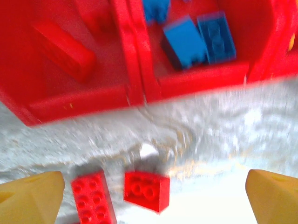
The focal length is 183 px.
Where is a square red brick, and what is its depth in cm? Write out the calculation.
Pixel: (146, 190)
Edge pixels: (123, 189), (169, 194)
Size in the image = √((169 - 123)² + (194 - 189)²) = 46 px
True size ≈ 5.0 cm
Depth = focal length × true size / size in the image = 183 × 5.0 / 46 = 19.9 cm
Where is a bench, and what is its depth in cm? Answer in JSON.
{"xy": [223, 135], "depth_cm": 21.7}
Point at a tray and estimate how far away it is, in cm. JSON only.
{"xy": [84, 100], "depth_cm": 17.1}
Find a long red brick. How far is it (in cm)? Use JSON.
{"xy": [92, 201], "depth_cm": 18.7}
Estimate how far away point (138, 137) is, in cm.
21.3
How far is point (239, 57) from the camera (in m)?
0.20
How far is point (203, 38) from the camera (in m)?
0.20
